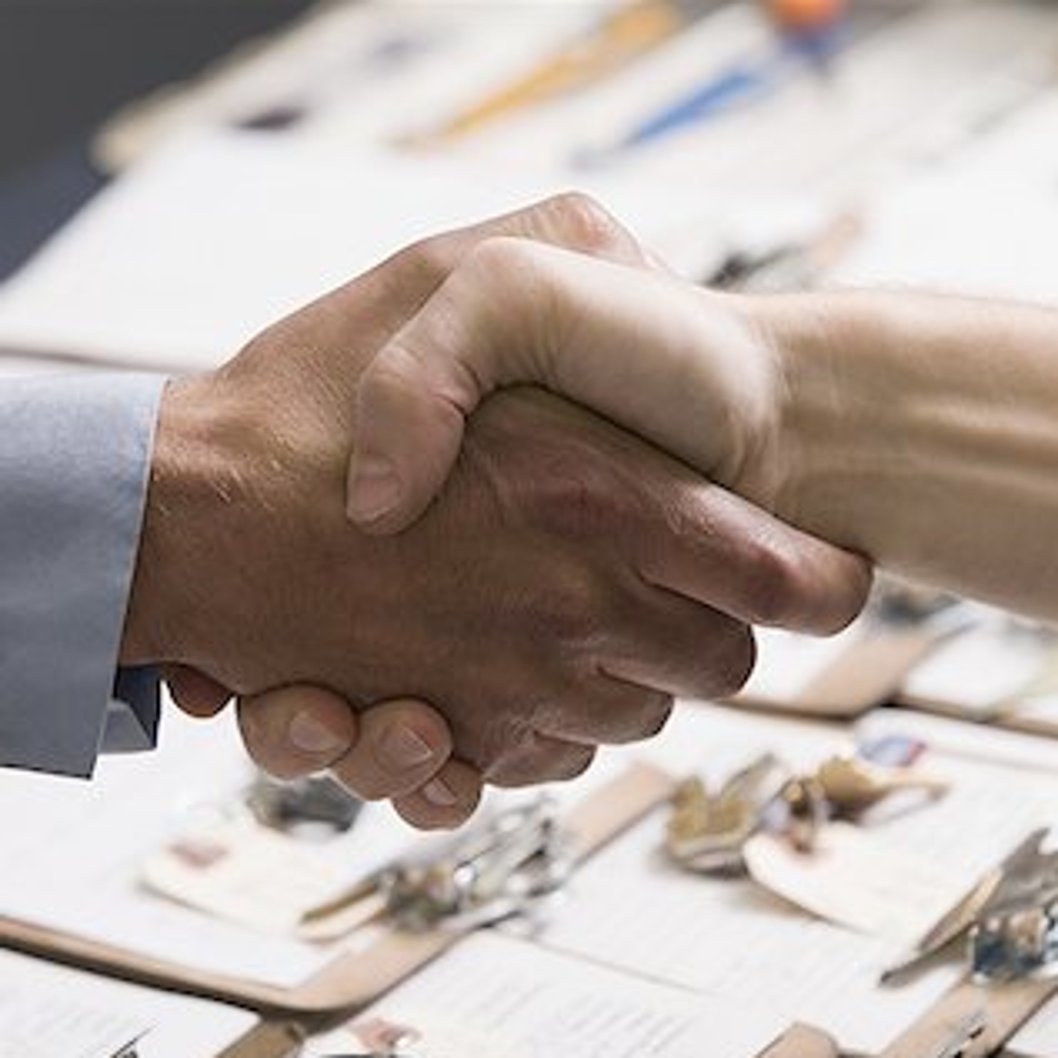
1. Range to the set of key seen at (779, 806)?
~1724 millimetres
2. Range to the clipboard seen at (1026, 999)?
~1611 millimetres
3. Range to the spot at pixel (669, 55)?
~2448 millimetres
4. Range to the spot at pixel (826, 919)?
~1675 millimetres
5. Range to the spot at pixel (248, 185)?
~2305 millimetres
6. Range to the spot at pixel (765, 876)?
~1692 millimetres
